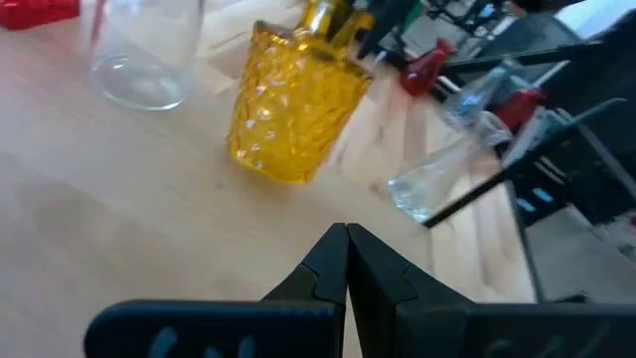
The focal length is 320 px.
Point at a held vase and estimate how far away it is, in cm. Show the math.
Pixel: (296, 99)
Edge pixels: (243, 72), (358, 102)
Size in pixels = sqrt((358 - 243)**2 + (102 - 72)**2) = 119 px
Real size ~ 6.6 cm
Depth = focal length * real size / size in pixels = 320 * 6.6 / 119 = 17.7 cm
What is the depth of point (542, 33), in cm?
211.8
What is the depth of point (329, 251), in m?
0.081
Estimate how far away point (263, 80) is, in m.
0.170
